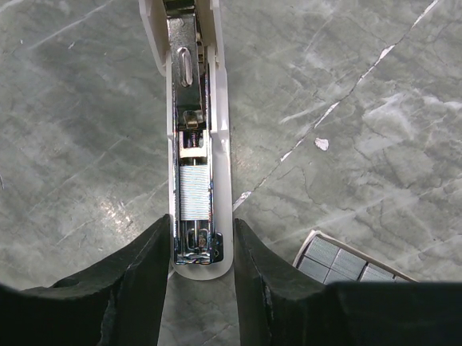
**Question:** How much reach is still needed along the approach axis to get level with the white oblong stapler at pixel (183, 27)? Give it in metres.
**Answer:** 0.042 metres

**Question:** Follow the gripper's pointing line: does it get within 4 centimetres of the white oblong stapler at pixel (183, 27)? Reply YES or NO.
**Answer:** NO

